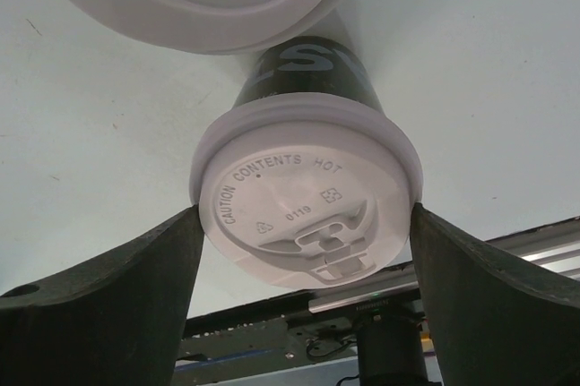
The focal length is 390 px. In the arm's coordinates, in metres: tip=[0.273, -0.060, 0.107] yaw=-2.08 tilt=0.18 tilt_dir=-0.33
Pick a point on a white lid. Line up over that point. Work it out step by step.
White lid: at (310, 191)
Where the gripper would land: (305, 215)
Offset right in the picture ~ 0.002 m
Offset up in the picture ~ 0.018 m
Picture right, in the arm's axes = (cos(yaw), sin(yaw)) = (cos(-2.08), sin(-2.08)) = (-0.487, -0.873)
Picture up, in the arm's axes = (-sin(yaw), cos(yaw)) = (0.873, -0.487)
Move = offset right * picture right + offset up * picture up = 0.002 * (-0.487, -0.873) + 0.018 * (0.873, -0.487) = (0.015, -0.011) m
Target = tip + move = (0.273, -0.060) + (0.015, -0.011) = (0.288, -0.071) m
Length of the move = sqrt(0.015**2 + (-0.011)**2) = 0.019 m
Lined up already (within 0.02 m)? 0.019 < 0.02, so yes
